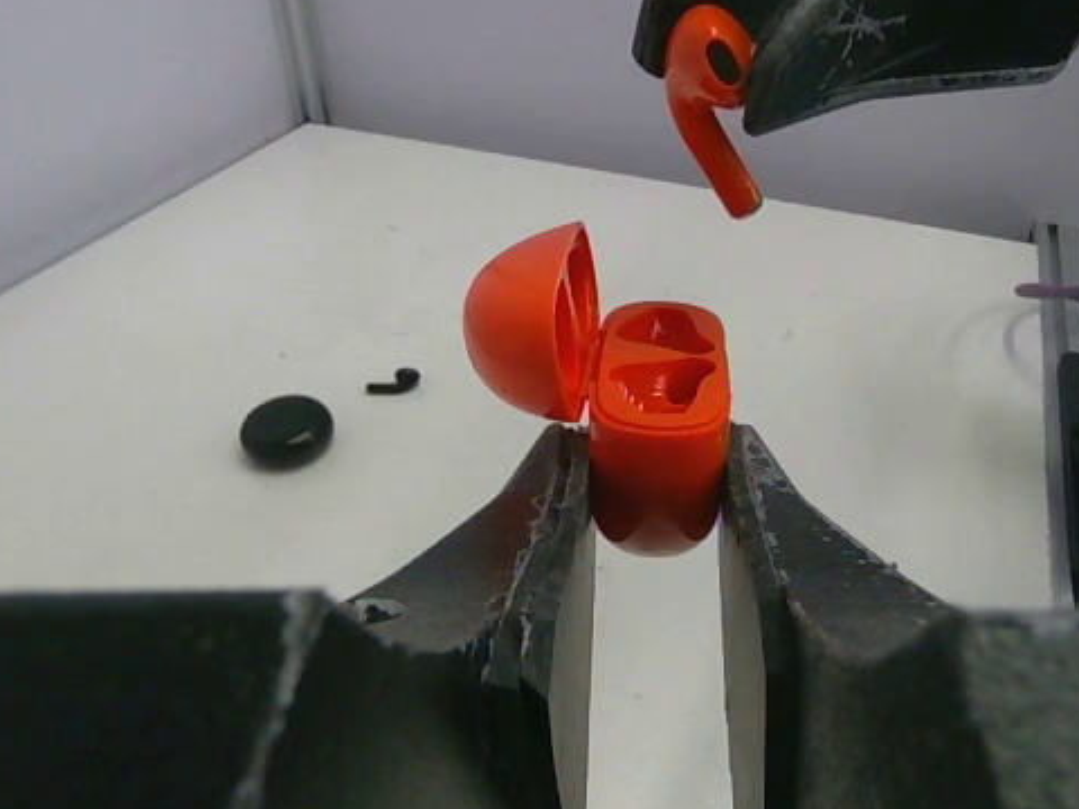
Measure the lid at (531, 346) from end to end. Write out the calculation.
Physical size: about 2.7 cm
Opposite edges: (531, 237), (531, 412)
Size in the image = 412 - 237 = 175 px
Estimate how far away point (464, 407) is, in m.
0.529
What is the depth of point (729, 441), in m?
0.132
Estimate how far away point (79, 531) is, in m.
0.441
